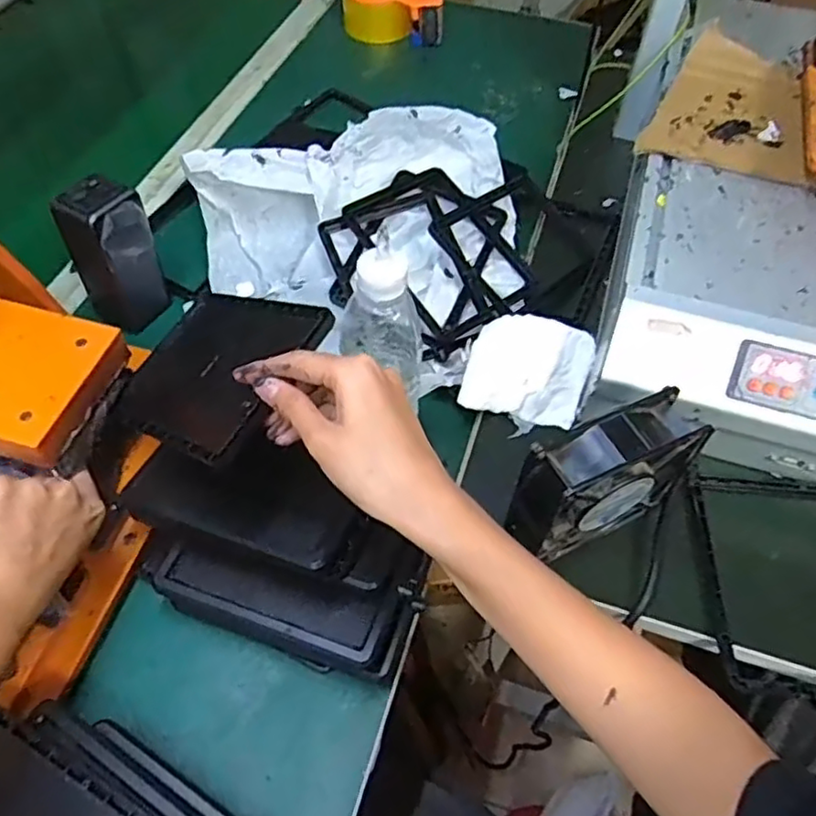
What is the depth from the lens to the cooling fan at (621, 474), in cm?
46.0
